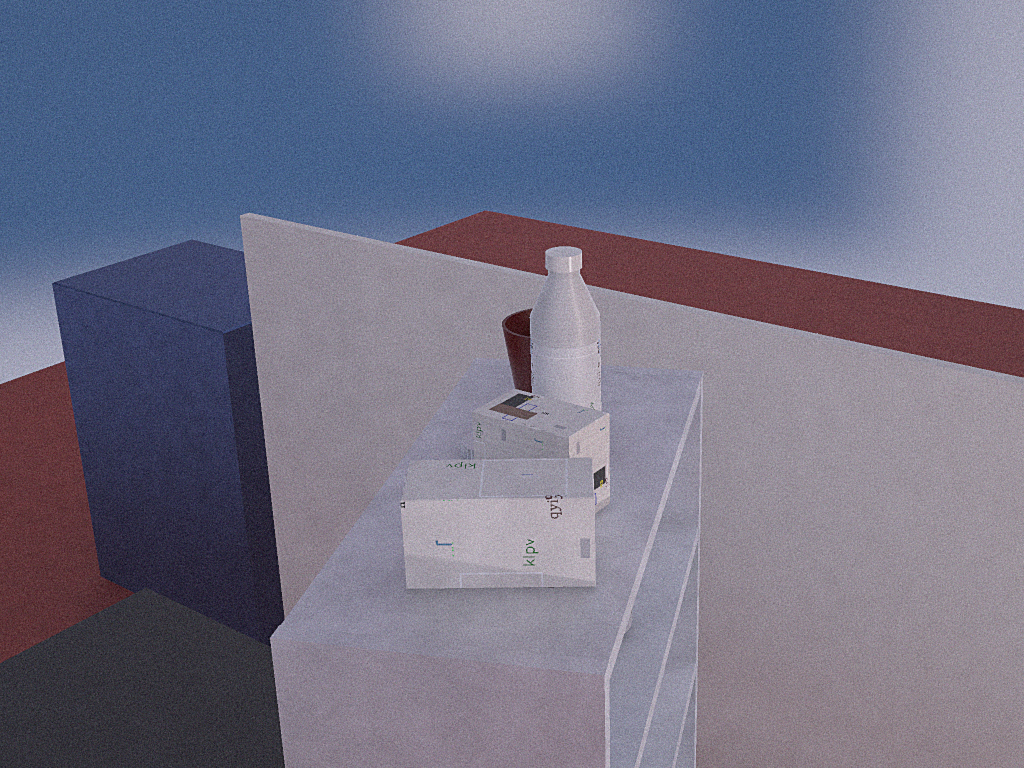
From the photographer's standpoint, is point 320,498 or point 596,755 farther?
point 320,498

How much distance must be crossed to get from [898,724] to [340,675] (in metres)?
1.10

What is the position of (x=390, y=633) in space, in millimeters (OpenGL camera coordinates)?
(-83, -171, -964)

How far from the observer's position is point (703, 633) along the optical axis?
1999mm

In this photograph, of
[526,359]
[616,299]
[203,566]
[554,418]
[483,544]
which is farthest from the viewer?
[203,566]

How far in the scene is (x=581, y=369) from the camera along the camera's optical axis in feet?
3.81

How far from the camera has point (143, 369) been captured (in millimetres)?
3487

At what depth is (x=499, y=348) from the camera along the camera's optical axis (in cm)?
207.4

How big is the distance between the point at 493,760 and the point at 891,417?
90.3 cm

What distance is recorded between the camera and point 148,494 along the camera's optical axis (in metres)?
3.66

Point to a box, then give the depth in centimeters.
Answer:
(499, 523), 99.4 centimeters

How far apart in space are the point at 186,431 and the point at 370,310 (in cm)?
137.6

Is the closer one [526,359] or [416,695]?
[416,695]

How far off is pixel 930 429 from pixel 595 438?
72.2 cm

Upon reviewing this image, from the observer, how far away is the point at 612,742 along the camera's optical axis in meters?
1.11

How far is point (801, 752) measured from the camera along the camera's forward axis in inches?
76.98

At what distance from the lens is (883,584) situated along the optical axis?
178.1 centimetres

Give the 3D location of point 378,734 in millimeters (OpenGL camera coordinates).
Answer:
(-92, -242, -972)
